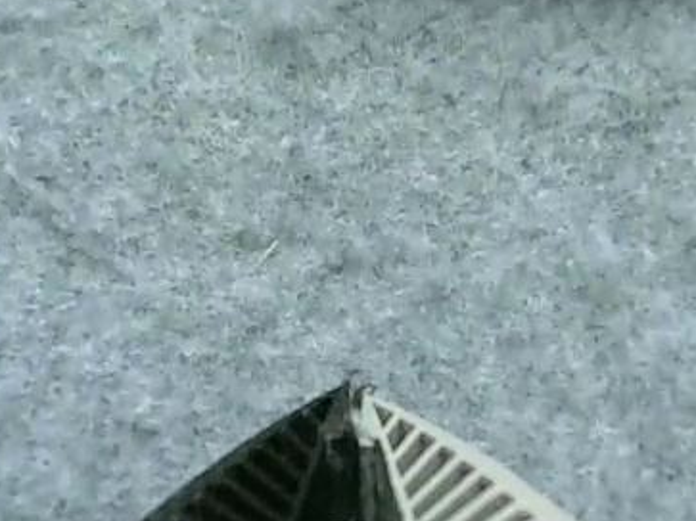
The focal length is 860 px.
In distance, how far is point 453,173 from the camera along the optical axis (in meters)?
0.137

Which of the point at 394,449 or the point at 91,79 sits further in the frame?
the point at 91,79

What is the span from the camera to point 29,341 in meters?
0.143

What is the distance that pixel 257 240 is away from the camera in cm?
14.0

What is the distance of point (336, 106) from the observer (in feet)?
0.462

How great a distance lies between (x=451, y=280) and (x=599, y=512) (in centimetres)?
4.2

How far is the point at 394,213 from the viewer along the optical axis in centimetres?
13.7

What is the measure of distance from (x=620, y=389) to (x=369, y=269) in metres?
0.043

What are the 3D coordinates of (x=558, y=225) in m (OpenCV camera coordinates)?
(0.033, -0.006, 0.133)

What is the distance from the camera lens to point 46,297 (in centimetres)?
14.4

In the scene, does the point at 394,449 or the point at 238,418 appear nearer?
the point at 394,449

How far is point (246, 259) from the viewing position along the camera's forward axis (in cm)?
14.0

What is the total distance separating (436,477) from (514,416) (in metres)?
0.028

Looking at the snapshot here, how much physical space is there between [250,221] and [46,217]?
0.110 ft

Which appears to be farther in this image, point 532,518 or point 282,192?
point 282,192

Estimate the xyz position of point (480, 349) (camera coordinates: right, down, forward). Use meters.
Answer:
(0.020, 0.014, 0.133)

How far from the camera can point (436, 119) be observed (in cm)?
13.8

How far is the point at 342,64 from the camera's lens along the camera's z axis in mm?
141

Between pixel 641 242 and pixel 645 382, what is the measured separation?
2.1cm

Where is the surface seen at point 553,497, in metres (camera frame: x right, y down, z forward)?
(0.031, 0.036, 0.129)
